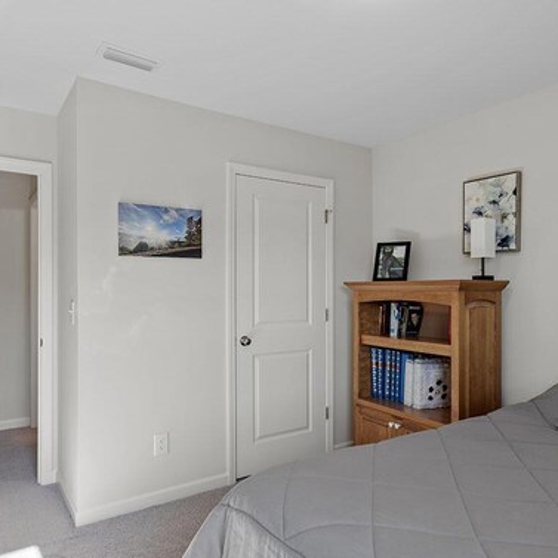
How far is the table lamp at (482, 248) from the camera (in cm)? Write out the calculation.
Opposite edges: (482, 216), (482, 280)
Actual span ≈ 35.9 cm
Apparent span = 280 - 216 = 64 px
Focal length ≈ 470 px
Depth = focal length * actual span / apparent span = 470 * 35.9 / 64 = 263.6 cm
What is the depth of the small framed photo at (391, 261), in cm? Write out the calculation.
Opposite edges: (391, 241), (391, 280)
Actual span ≈ 28.3 cm
Apparent span = 280 - 241 = 39 px
Depth = focal length * actual span / apparent span = 470 * 28.3 / 39 = 341.1 cm
